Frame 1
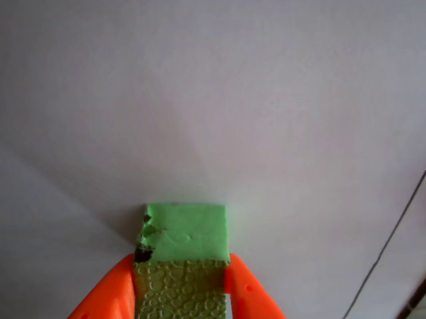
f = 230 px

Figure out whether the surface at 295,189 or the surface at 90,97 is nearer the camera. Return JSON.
{"answer": "surface at 90,97"}
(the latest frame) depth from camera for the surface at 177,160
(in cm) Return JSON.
{"answer_cm": 10.6}
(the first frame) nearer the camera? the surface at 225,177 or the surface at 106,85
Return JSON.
{"answer": "surface at 106,85"}
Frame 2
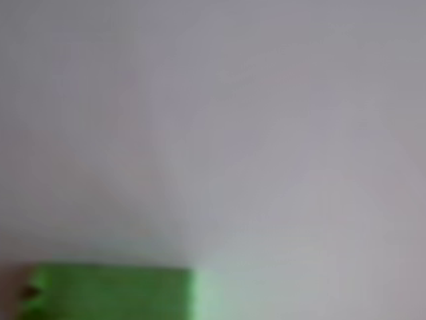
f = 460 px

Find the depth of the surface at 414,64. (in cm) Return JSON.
{"answer_cm": 8.6}
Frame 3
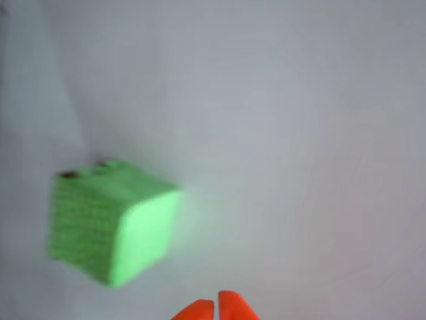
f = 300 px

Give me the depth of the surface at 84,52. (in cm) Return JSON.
{"answer_cm": 13.1}
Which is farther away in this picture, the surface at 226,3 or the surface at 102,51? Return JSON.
{"answer": "surface at 102,51"}
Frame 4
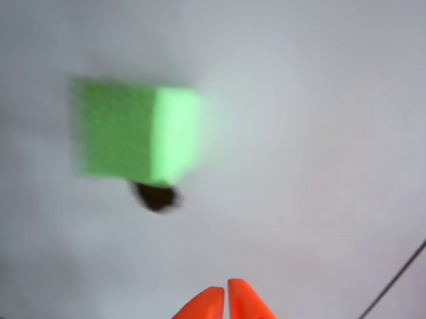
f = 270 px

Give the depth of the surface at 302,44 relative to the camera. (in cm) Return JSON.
{"answer_cm": 10.2}
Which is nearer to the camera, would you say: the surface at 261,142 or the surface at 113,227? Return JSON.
{"answer": "surface at 261,142"}
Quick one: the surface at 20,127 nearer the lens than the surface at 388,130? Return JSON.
{"answer": false}
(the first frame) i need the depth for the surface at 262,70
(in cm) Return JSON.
{"answer_cm": 9.3}
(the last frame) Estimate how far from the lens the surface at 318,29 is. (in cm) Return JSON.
{"answer_cm": 9.9}
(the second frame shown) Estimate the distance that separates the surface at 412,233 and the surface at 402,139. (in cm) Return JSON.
{"answer_cm": 2.1}
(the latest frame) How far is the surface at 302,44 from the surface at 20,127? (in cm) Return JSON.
{"answer_cm": 14.8}
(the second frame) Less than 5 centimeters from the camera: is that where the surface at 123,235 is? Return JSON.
{"answer": false}
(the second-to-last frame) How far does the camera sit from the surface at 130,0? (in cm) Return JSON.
{"answer_cm": 11.6}
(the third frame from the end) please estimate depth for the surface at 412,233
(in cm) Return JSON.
{"answer_cm": 9.6}
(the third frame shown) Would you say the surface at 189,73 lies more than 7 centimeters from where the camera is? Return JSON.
{"answer": true}
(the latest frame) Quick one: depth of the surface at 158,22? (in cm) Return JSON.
{"answer_cm": 11.4}
